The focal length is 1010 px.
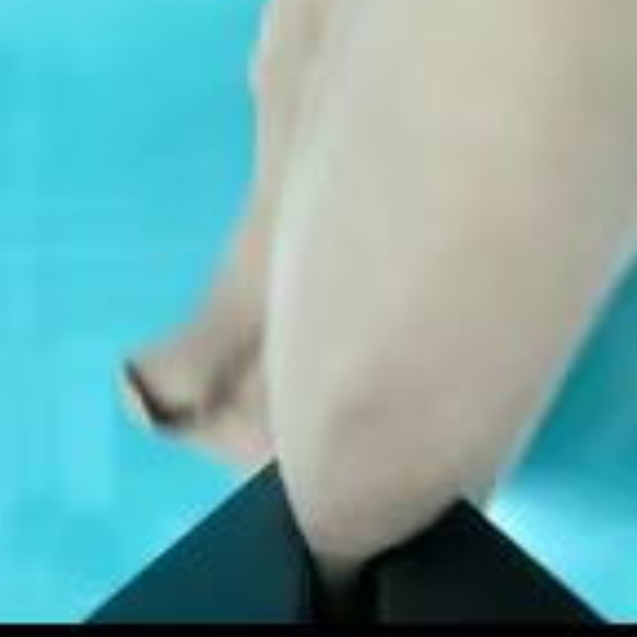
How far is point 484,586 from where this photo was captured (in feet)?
0.372

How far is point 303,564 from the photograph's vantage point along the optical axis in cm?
11.7

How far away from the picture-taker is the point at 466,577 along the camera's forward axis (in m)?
0.116

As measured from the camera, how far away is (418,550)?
4.93 inches

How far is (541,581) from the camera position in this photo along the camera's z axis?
0.115 m

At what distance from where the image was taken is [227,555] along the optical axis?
0.118 meters
